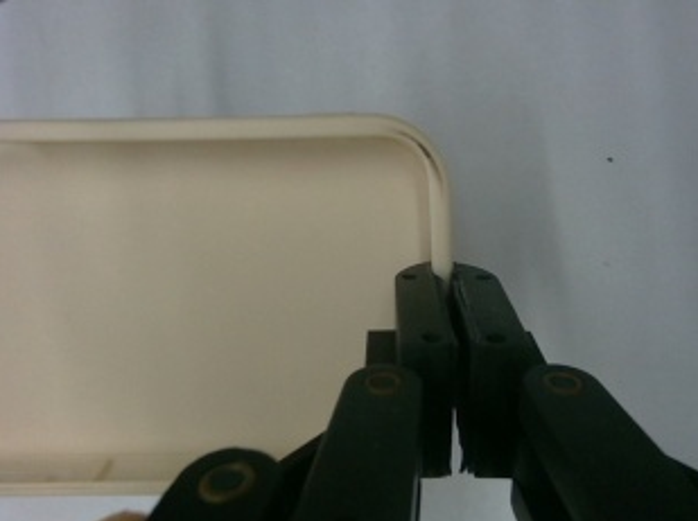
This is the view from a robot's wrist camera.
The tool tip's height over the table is 1.9 inches.
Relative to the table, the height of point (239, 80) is 0.0 inches.
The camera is 6.2 inches above the table.
